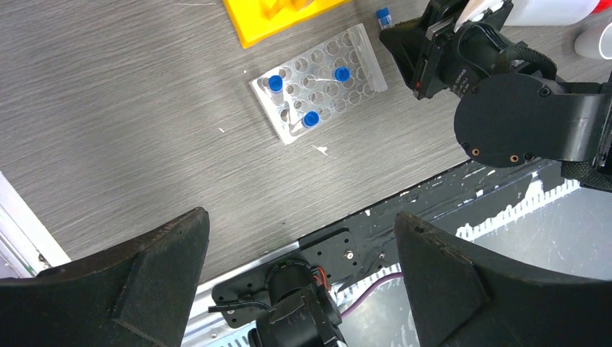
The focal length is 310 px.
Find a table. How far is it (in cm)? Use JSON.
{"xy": [109, 108], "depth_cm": 32.0}
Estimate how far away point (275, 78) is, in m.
0.268
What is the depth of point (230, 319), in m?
0.418
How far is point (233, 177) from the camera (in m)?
0.370
